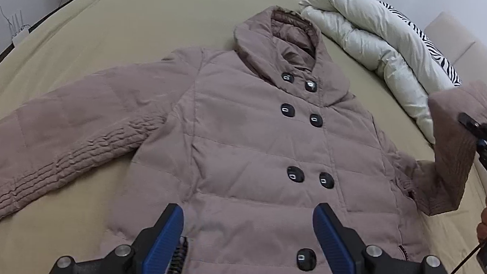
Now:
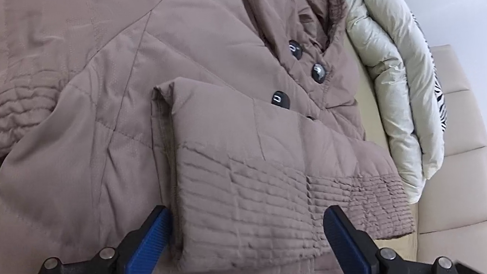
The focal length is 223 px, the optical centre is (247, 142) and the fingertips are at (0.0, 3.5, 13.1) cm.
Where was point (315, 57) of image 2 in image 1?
[304, 77]
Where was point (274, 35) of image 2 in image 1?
[268, 73]
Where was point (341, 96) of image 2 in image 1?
[334, 95]
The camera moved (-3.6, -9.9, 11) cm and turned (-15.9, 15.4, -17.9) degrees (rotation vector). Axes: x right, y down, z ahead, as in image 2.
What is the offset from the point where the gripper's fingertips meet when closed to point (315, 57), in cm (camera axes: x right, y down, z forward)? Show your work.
Same point in image 1: (304, 77)
Lens distortion: small
Corrected for the turn = (304, 77) rotated by (15.9, -15.4, 17.9) degrees = (275, 22)
Shift in x = 275 - 315 = -40 px
Pixels from centre = 275 - 247 = 28 px
Depth = (focal length * move right - pixels from centre * move ahead) / shift = (223 * (-3.6) - 28 * 11) / (-40) = (-802.8 - 308) / (-40) = -1110.8 / (-40) = 27.8 cm
Right of the camera ~ 9.3 cm
Down from the camera ~ -11.6 cm
Offset = (right, down, depth) - fingertips = (9.3, -11.6, 27.8) - (0.0, 3.5, 13.1) = (9.3, -15.1, 14.7) cm
Between the fingers? no
